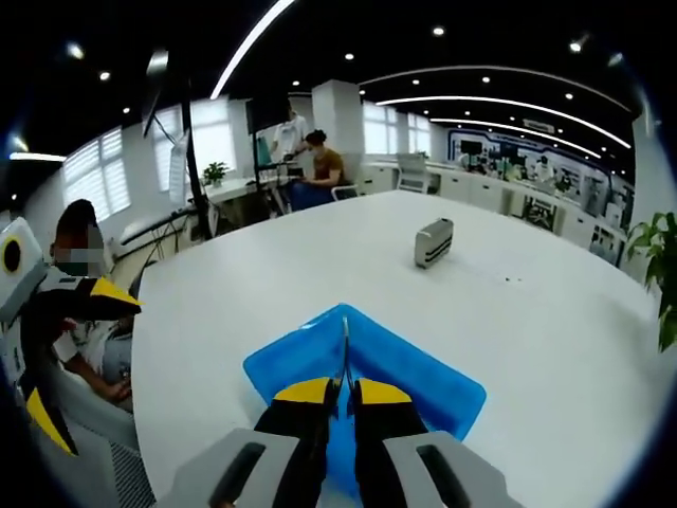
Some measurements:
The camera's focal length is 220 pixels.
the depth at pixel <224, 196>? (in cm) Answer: Along the camera's viewing axis, pixel <224, 196> is 176.8 cm out.
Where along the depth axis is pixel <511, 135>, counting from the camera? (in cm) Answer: The distance between the lens and pixel <511, 135> is 377.0 cm.
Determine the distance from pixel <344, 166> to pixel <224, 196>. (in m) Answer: Pixel <344, 166> and pixel <224, 196> are 1.178 m apart.
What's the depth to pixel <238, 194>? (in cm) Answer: The camera is separated from pixel <238, 194> by 182.5 cm.
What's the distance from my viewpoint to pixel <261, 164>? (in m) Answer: Pixel <261, 164> lies at roughly 1.596 m from the camera.
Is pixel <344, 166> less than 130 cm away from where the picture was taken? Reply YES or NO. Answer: NO.
